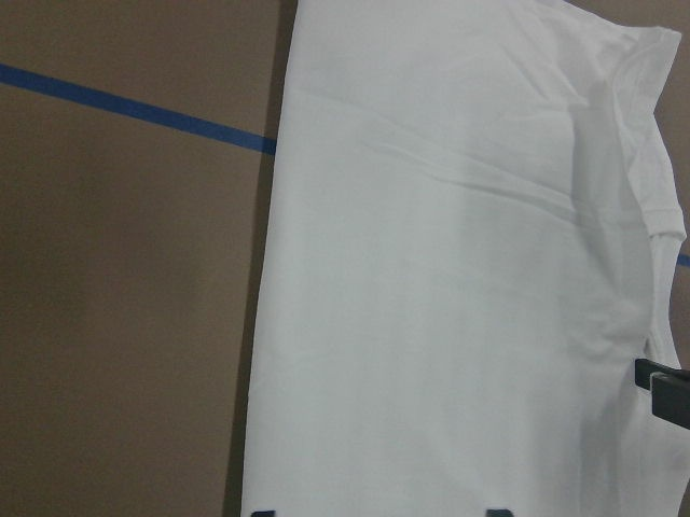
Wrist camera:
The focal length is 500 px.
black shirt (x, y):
No black shirt in view.
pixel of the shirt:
x=453, y=302
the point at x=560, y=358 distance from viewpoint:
36.7 centimetres.
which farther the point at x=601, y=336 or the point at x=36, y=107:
The point at x=601, y=336.
